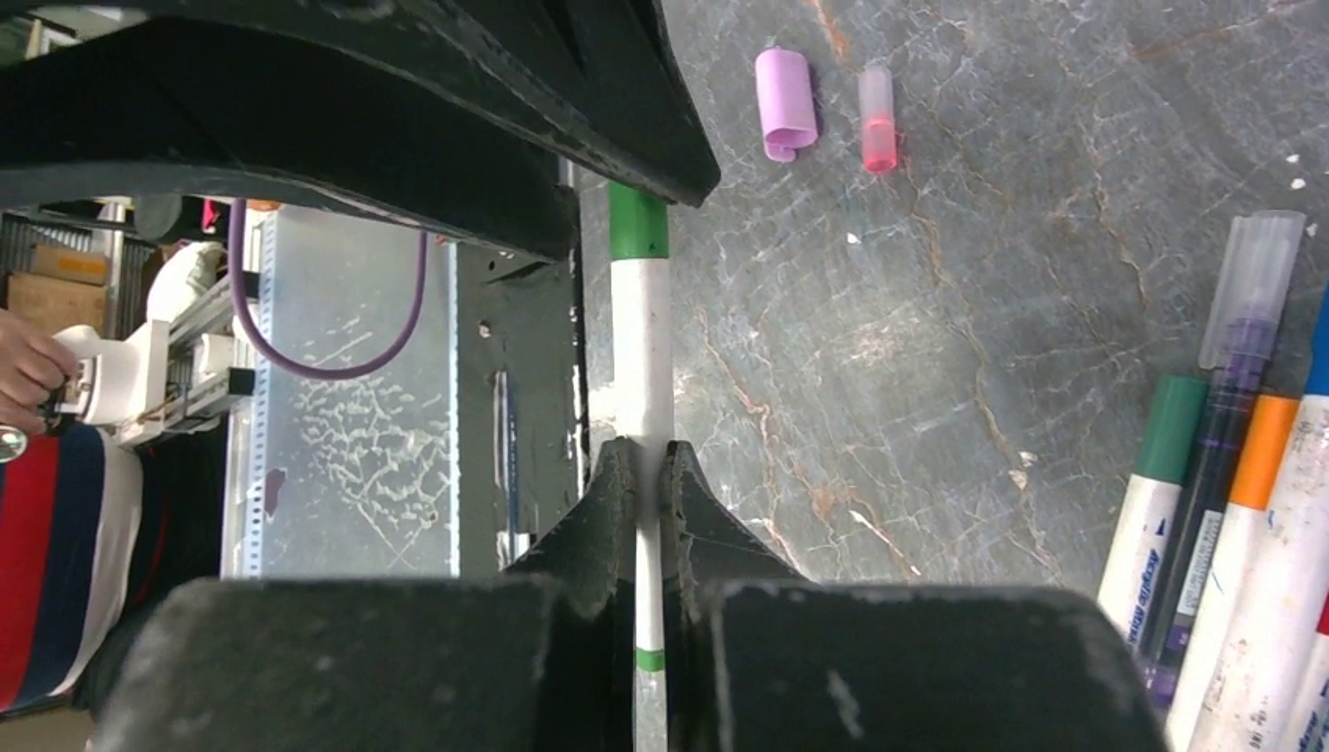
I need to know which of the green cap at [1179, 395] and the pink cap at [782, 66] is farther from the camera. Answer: The pink cap
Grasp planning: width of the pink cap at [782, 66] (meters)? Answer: 0.023 m
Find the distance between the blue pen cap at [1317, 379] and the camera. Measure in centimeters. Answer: 16.7 cm
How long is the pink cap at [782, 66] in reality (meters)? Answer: 0.045 m
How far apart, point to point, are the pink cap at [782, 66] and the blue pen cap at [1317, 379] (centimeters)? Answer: 20.8 cm
